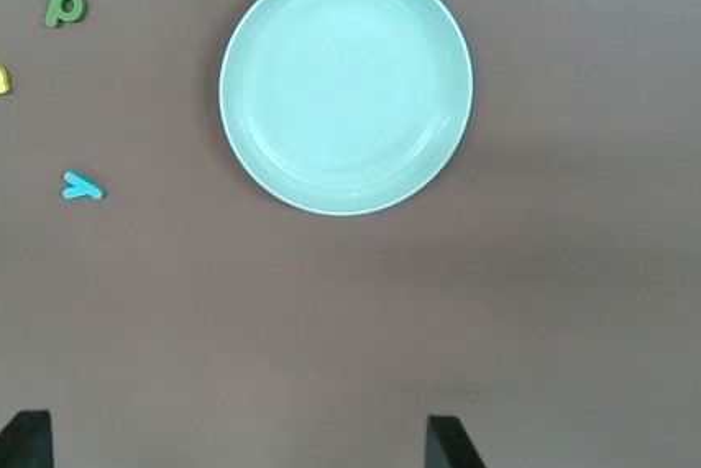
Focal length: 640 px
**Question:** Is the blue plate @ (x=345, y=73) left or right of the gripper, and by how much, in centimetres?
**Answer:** Right by 6.2 centimetres.

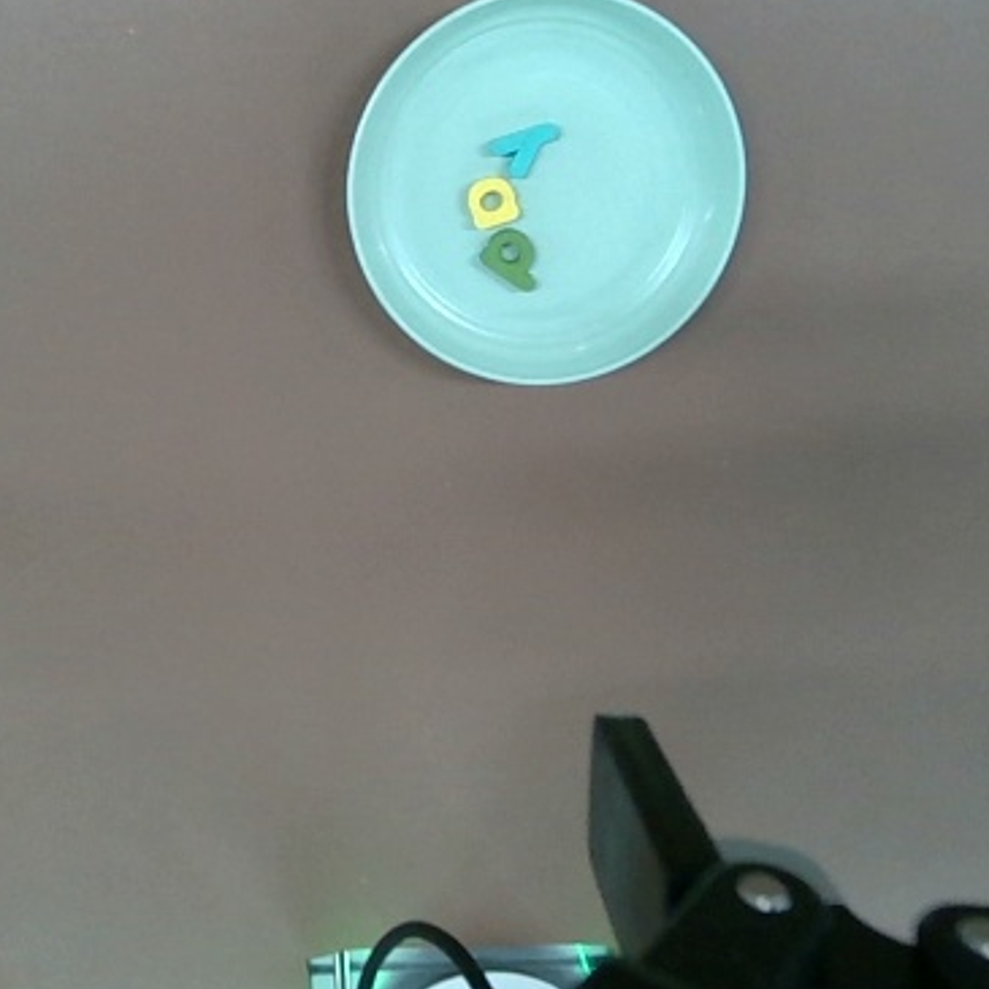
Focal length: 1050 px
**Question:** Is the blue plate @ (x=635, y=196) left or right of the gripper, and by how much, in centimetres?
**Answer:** Right by 15.6 centimetres.

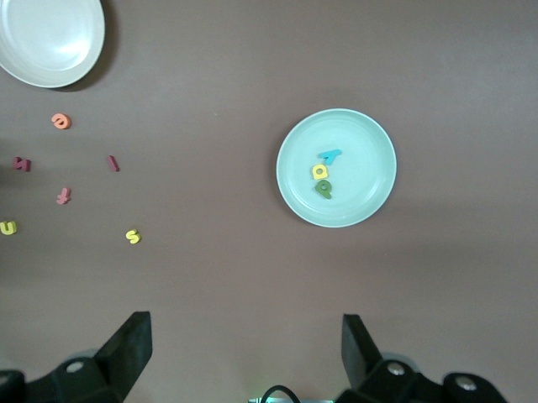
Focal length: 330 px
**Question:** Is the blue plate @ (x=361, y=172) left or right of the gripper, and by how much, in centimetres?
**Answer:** Right by 17.1 centimetres.

